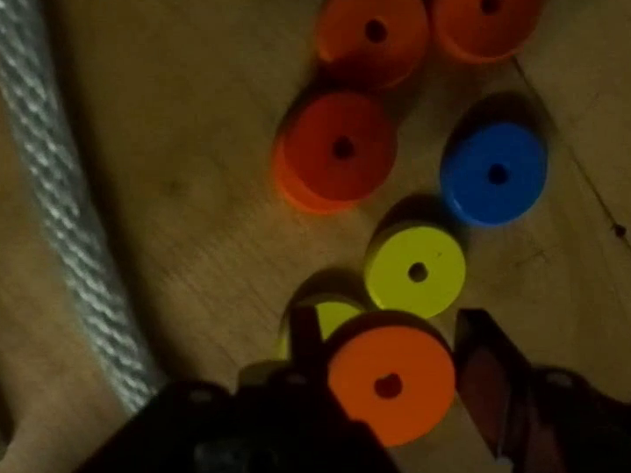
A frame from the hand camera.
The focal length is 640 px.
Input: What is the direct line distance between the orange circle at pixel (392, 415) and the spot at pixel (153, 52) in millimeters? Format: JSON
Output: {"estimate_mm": 136}
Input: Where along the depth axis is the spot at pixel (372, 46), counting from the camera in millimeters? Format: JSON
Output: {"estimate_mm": 212}
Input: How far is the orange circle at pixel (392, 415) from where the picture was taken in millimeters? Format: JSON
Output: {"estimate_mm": 164}
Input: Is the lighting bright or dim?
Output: Dim
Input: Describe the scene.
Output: Several colourful round discs with holes in their centres sit on a wooden surface. A pale braided rope runs down the left side. Dark gripper fingers at the bottom are around an orange disc.
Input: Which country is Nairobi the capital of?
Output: Kenya
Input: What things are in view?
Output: Orange, red, yellow and blue discs with holes, a braided rope, a wooden surface and a dark gripper are in view.
